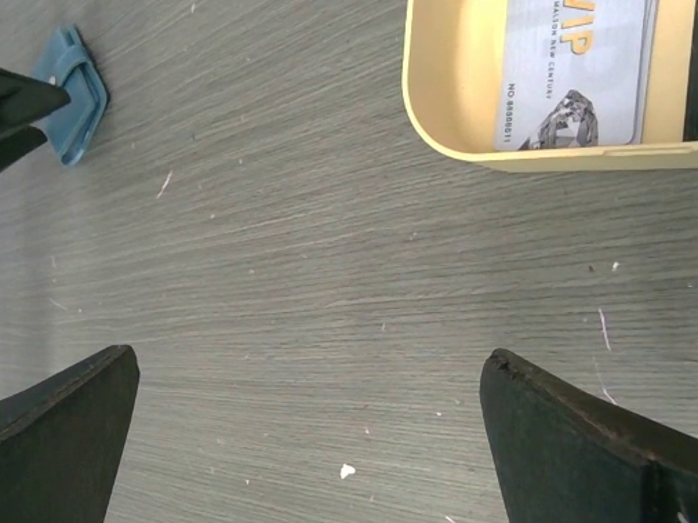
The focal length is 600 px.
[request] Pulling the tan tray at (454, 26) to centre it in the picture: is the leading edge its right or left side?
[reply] left
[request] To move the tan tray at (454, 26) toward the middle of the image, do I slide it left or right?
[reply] left
